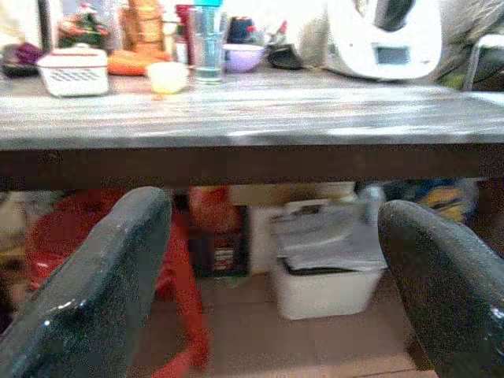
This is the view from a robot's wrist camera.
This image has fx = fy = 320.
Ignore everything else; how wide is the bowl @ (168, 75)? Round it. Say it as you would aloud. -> three inches
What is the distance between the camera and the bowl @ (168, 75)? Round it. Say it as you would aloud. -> twenty-two inches
